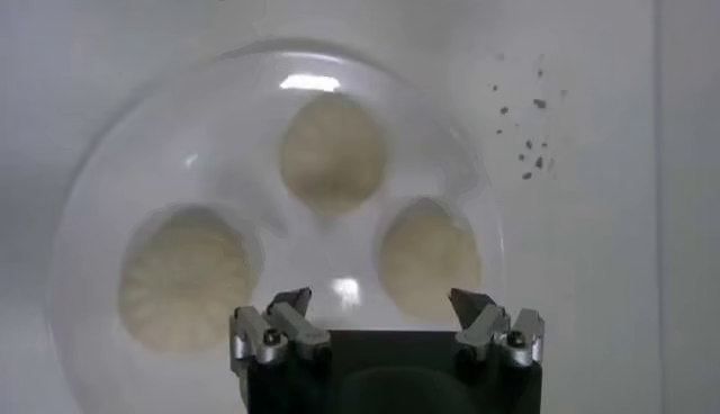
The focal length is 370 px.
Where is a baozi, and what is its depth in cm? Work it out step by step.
Position in the image: (333, 152)
Endpoints: (292, 118), (375, 191)
Span in pixels = √((375 - 292)² + (191 - 118)²) = 111 px
True span ≈ 8.4 cm
Depth = focal length · true span / span in pixels = 370 · 8.4 / 111 = 28.0 cm
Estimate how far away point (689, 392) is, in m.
0.387
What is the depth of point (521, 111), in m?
0.336
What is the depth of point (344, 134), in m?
0.283
